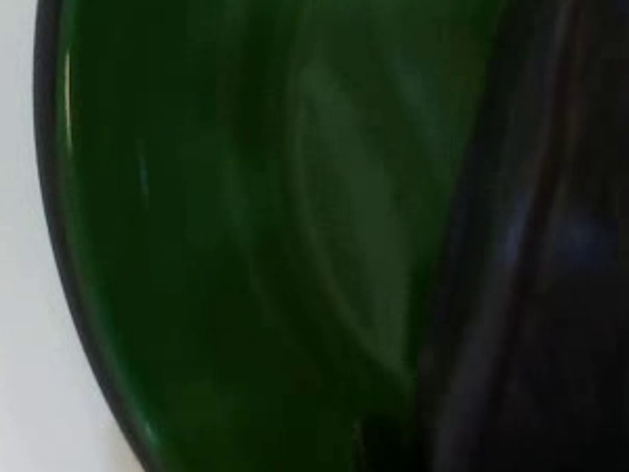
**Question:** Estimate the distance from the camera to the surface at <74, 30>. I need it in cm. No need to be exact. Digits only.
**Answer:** 22

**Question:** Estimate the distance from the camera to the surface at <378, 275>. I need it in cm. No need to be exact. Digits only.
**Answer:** 24

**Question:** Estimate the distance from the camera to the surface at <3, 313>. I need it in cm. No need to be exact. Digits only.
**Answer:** 25

